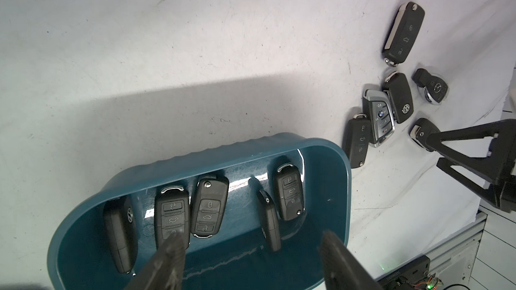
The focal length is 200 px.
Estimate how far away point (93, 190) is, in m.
0.18
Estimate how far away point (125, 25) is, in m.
0.16
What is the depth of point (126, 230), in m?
0.17
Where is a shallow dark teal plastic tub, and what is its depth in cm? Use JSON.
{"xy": [234, 273], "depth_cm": 23.0}
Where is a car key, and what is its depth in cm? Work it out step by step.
Position in the image: (410, 16)
Endpoints: (391, 29), (415, 39)
Apparent size = √((415 − 391)² + (39 − 29)²) = 26 px
Real size ≈ 3.2 cm
Distance = focal length × real size / apparent size = 200 × 3.2 / 26 = 24.6 cm
